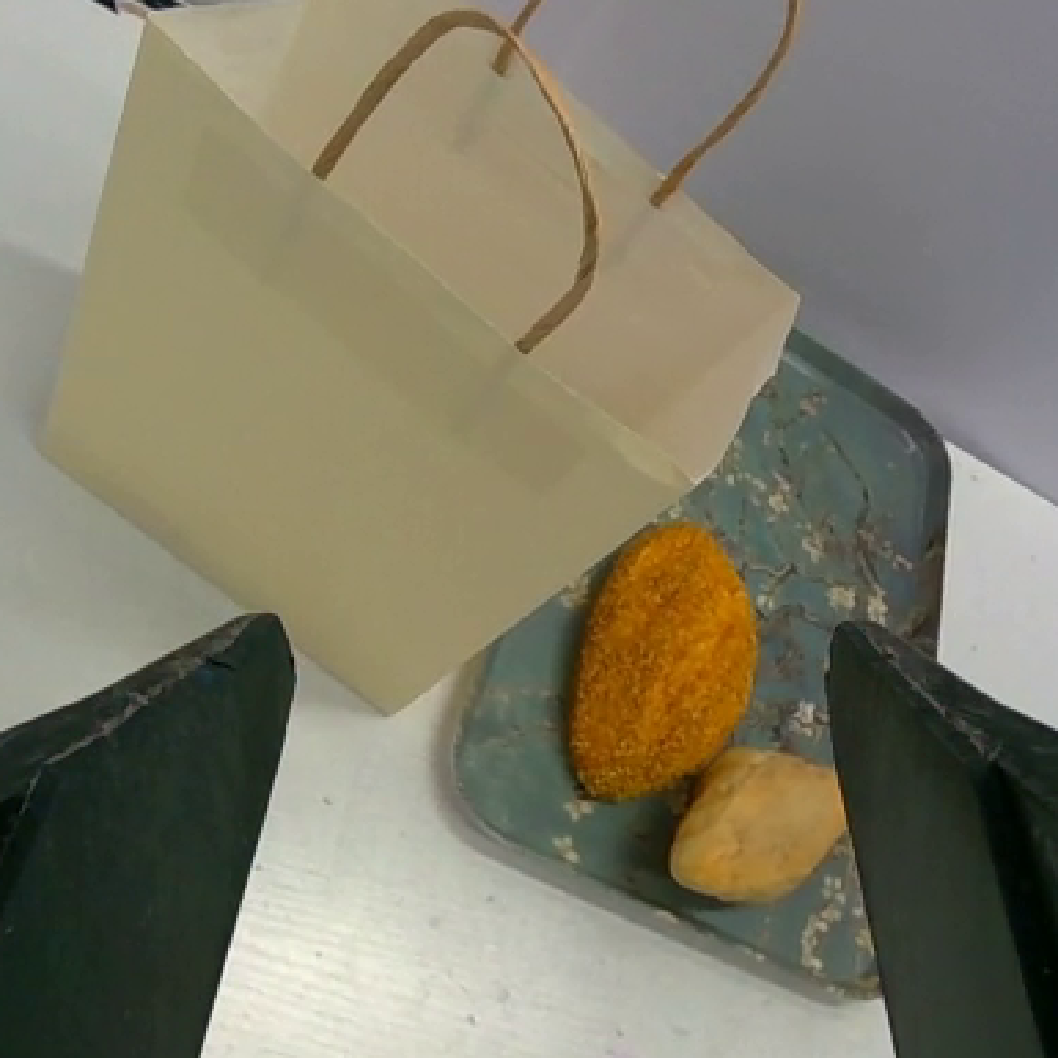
In the wrist camera image, does the bag @ x=347, y=380 need to be moved right or left to be at the tray @ x=823, y=498? Right.
In this photo, would you say the orange loaf @ x=671, y=649 is down or up from the bag @ x=347, y=380? Down.
Assess: is the orange loaf @ x=671, y=649 too wide for a finger spread of 20 centimeters? No.
Does sliding the orange loaf @ x=671, y=649 across to the bag @ x=347, y=380 bring it closer to the camera or take it farther from the camera? Closer.
